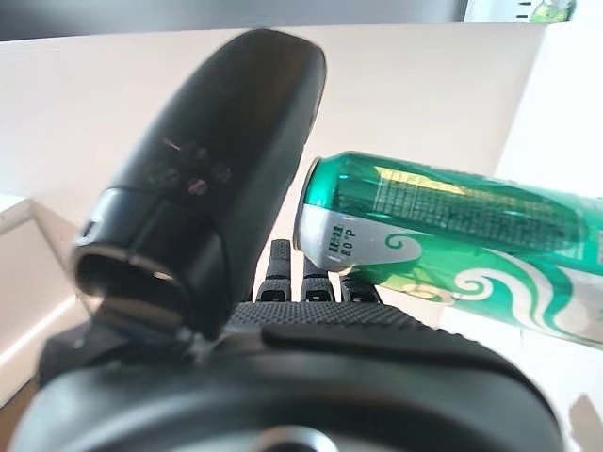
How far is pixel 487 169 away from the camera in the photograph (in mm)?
294

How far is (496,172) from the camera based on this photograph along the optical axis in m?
0.292

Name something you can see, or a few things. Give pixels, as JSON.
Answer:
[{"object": "can", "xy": [452, 240]}]

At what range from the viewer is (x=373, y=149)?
31.9cm
